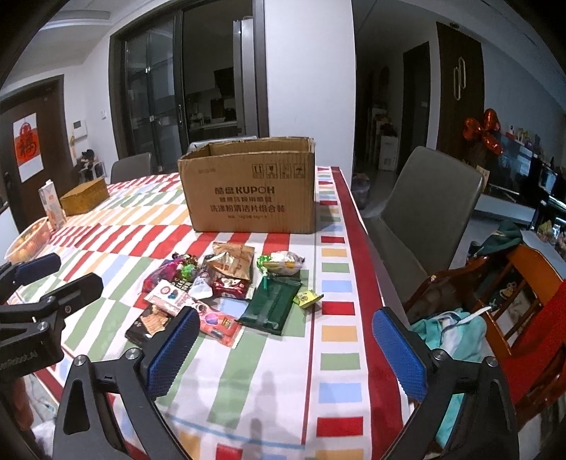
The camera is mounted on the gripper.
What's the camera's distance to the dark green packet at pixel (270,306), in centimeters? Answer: 25.0
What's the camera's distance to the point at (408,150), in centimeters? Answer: 277.3
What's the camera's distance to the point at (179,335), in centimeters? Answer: 8.4
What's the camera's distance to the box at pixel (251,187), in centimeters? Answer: 34.2
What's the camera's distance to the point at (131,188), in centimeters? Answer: 73.6
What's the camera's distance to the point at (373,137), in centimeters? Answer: 336.1
